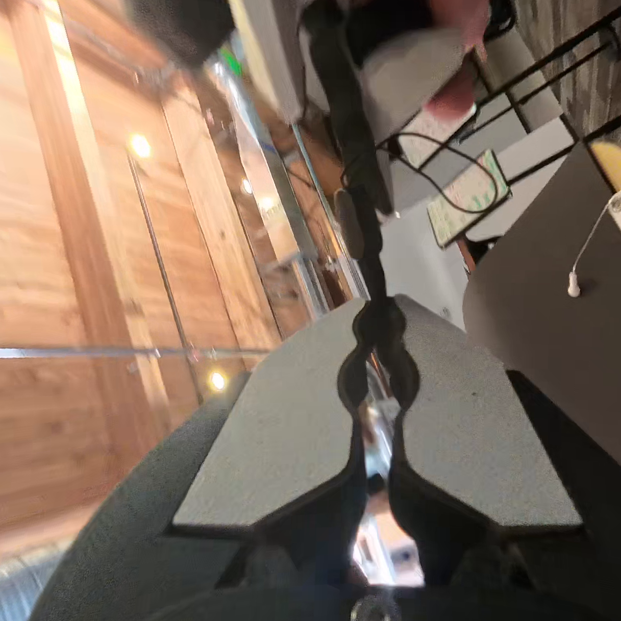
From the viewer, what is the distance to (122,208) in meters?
3.595

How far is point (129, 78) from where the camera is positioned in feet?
14.743

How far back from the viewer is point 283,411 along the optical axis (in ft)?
0.277

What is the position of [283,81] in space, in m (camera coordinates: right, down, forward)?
(-0.005, -0.061, 0.118)

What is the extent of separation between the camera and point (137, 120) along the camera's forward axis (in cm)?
429.1

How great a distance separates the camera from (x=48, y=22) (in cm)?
338.8

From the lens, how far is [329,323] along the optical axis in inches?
4.40

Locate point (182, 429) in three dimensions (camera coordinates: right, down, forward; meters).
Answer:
(-0.023, 0.024, 0.083)

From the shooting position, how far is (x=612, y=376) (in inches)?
12.32

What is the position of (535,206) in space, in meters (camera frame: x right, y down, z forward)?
(0.225, -0.102, 0.381)

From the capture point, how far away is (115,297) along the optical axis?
8.908ft

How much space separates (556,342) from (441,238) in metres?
1.217

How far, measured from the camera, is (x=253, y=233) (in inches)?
182.40
